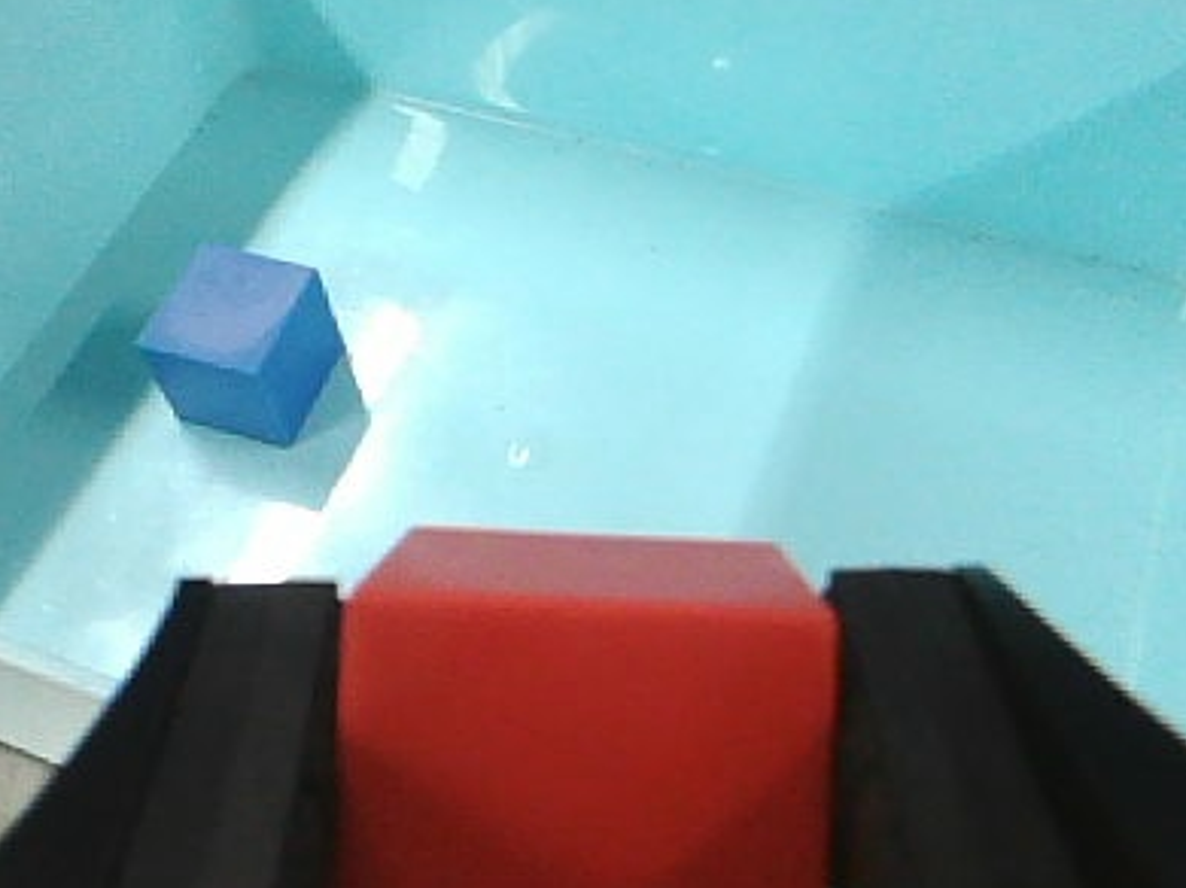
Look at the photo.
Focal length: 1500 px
### From the camera's view, compared with the pale cyan bin at pixel (853,226), is the cube at pixel (244,345) right or left? Format: JSON
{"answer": "left"}

### From what you can see, is the cube at pixel (244,345) narrow enough to fit between fingers opened to 80 millimetres? Format: JSON
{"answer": true}

